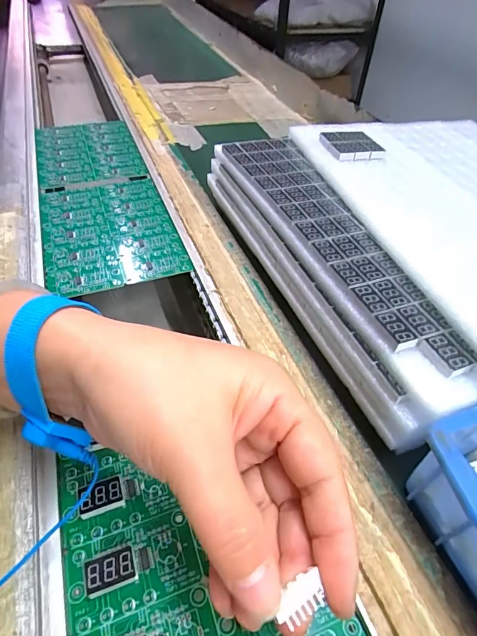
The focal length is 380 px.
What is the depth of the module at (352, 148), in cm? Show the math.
Edge pixels: (325, 148), (381, 146)
Real span ≈ 5.1 cm
Apparent span = sqrt((381 - 325)^2 + (148 - 146)^2) = 56 px
Distance from the camera = focal length * real span / apparent span = 380 * 5.1 / 56 = 34.6 cm
